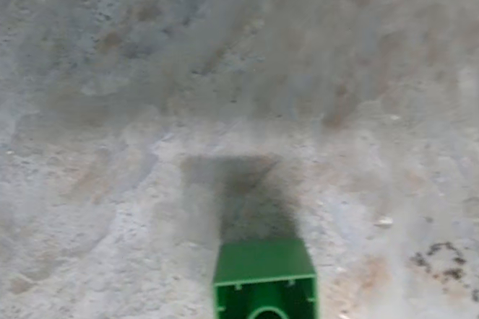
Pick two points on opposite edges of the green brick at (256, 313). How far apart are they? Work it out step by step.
Actual size ≈ 3.1 cm
Edge pixels: (216, 317), (316, 309)
Size in the image = √((316 - 216)² + (317 - 309)²) = 100 px
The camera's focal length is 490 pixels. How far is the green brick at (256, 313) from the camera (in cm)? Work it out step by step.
Depth = focal length · actual size / size in the image = 490 · 3.1 / 100 = 15.2 cm
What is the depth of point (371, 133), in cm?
18.9
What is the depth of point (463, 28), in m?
0.189
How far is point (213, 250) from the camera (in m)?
0.188
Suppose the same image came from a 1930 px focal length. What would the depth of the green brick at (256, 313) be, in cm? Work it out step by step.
Depth = focal length · actual size / size in the image = 1930 · 3.1 / 100 = 59.8 cm
